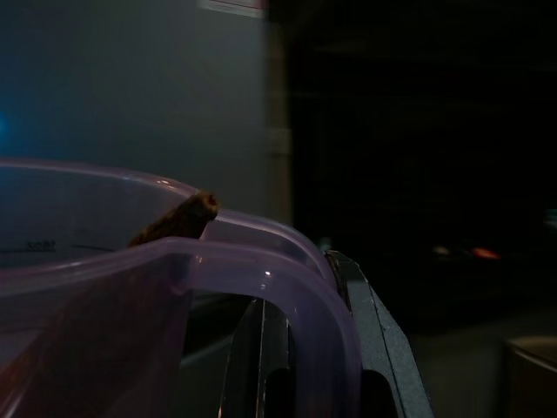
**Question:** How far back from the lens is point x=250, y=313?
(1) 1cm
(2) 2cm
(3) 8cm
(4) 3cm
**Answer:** (3)

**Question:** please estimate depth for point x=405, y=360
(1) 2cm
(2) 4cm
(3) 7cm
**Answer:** (3)

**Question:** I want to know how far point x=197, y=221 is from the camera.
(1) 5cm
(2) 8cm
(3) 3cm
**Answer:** (2)

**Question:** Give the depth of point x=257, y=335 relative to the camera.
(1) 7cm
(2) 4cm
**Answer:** (1)

